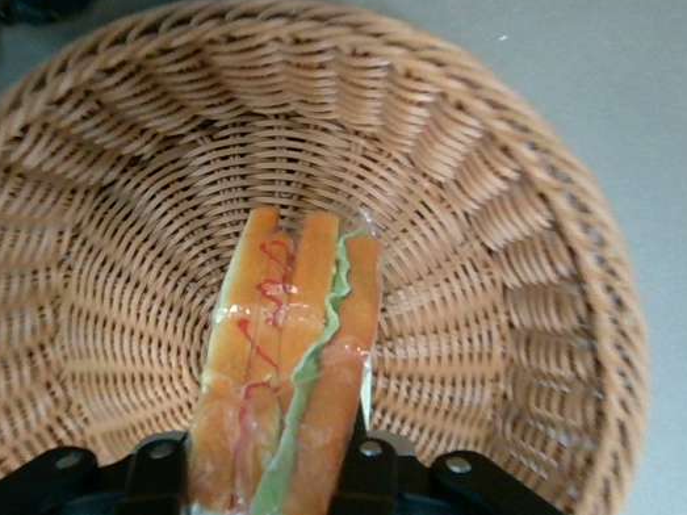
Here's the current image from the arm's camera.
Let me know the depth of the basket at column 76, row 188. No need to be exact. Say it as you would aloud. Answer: twenty-three centimetres
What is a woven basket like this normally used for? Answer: Holding or carrying things
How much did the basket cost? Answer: The photo doesn't show its price, so I can't tell.
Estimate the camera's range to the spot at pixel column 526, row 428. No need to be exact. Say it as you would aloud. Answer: twenty-two centimetres
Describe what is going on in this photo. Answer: A black gripper at the bottom of the view is at a long bread roll in clear plastic wrap, with green and red parts that look like lettuce and sauce. Behind it is a round, woven, tan basket. The basket sits on a plain grey surface.
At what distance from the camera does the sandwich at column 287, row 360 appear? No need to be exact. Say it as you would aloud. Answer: fourteen centimetres
